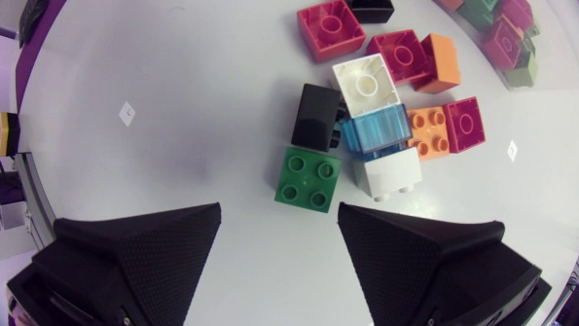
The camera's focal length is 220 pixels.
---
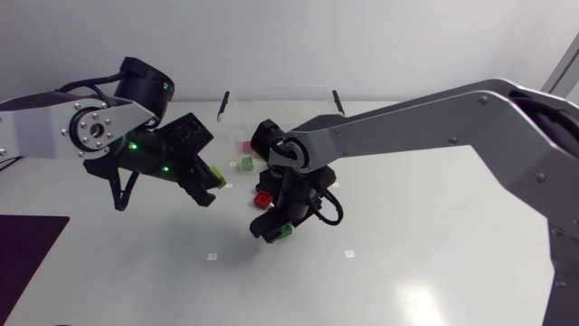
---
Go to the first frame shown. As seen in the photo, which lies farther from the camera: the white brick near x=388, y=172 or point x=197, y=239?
The white brick near x=388, y=172 is deeper.

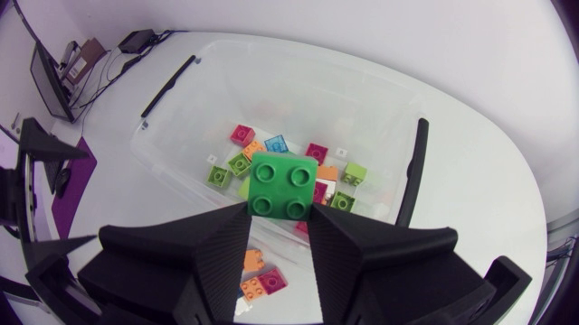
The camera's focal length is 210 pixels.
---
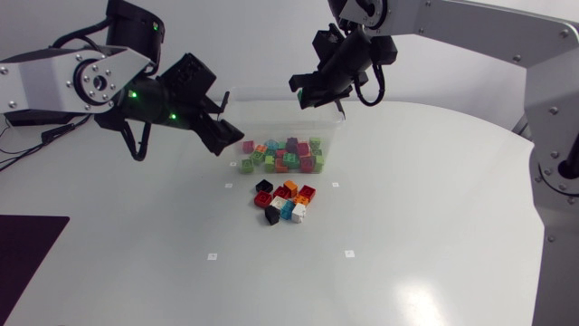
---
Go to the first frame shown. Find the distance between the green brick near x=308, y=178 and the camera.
Somewhere near 12.1 cm.

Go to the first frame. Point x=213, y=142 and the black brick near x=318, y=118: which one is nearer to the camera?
The black brick near x=318, y=118 is nearer.

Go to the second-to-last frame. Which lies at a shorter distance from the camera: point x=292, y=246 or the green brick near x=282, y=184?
The closer one is the green brick near x=282, y=184.

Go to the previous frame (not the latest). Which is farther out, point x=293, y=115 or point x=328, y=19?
I think point x=328, y=19.

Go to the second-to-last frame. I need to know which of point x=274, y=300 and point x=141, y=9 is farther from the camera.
Point x=141, y=9, I'd say.

